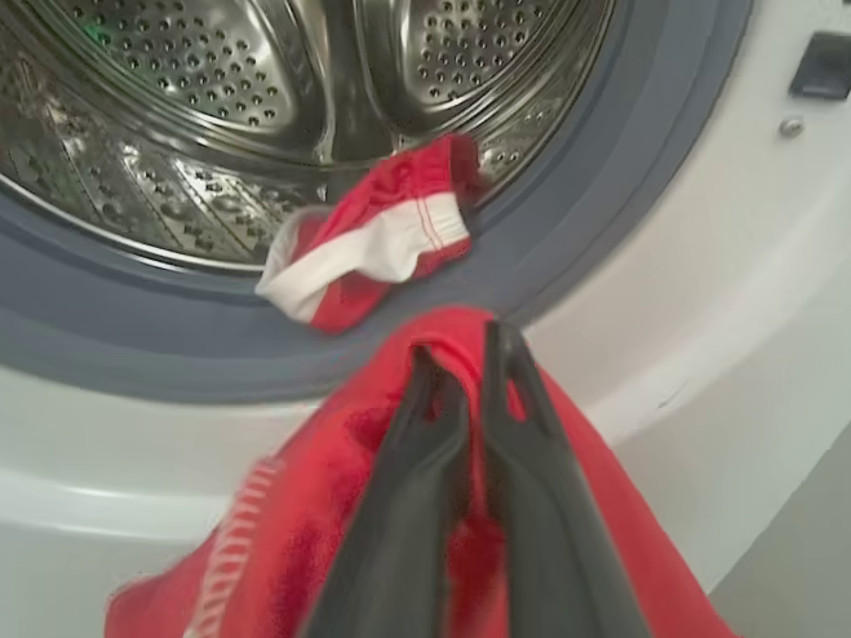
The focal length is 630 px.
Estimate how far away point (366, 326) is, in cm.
28.4
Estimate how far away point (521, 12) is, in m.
0.524
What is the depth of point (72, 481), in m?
0.290
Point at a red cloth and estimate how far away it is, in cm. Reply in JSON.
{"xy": [366, 244], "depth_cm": 26.7}
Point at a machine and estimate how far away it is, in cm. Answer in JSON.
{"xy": [56, 22], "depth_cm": 50.3}
